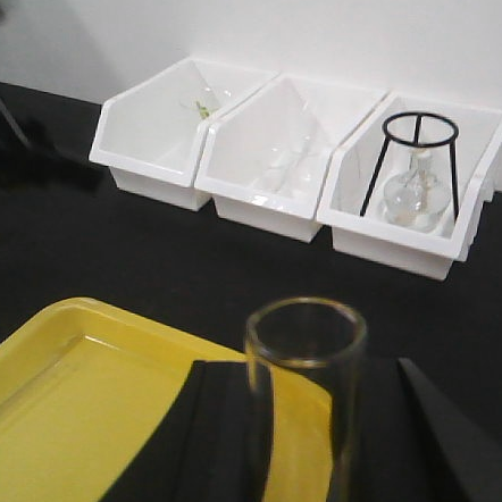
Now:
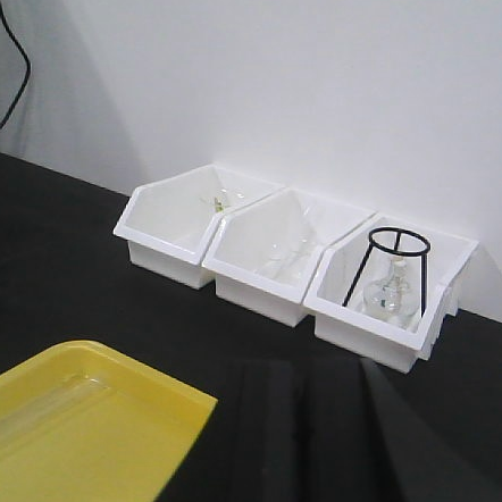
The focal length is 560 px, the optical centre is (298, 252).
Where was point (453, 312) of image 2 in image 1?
[490, 198]
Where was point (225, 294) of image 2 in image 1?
[227, 214]
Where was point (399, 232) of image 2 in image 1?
[419, 116]
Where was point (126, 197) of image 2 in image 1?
[98, 108]
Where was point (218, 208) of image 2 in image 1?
[204, 114]
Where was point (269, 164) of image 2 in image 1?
[256, 48]
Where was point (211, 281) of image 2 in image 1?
[209, 200]
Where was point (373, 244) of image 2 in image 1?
[389, 138]
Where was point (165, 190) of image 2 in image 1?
[139, 99]
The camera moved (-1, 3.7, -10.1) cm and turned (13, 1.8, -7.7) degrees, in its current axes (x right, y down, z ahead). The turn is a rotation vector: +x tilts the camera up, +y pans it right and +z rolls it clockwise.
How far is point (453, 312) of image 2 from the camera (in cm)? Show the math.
Match in image 1: (490, 198)
Lens distortion: small
With the camera's turn undone = (490, 198) rotated by (-13, -1.8, 7.7) degrees = (469, 350)
Parallax in y = 350 - 312 = 38 px
Pixels from centre = 350 - 252 = 98 px
Depth = (focal length * move down - pixels from centre * move ahead) / parallax = (560 * 3.7 - 98 * (-10.1)) / 38 = (2072 - (-989.8)) / 38 = 3061.8 / 38 = 80.6 cm
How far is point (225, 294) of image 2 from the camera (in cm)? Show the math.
Match in image 1: (227, 214)
Lens distortion: small
With the camera's turn undone = (227, 214) rotated by (-13, -1.8, 7.7) degrees = (206, 331)
Parallax in y = 331 - 294 = 37 px
Pixels from centre = 331 - 252 = 79 px
Depth = (focal length * move down - pixels from centre * move ahead) / parallax = (560 * 3.7 - 79 * (-10.1)) / 37 = (2072 - (-797.9)) / 37 = 2869.9 / 37 = 77.6 cm
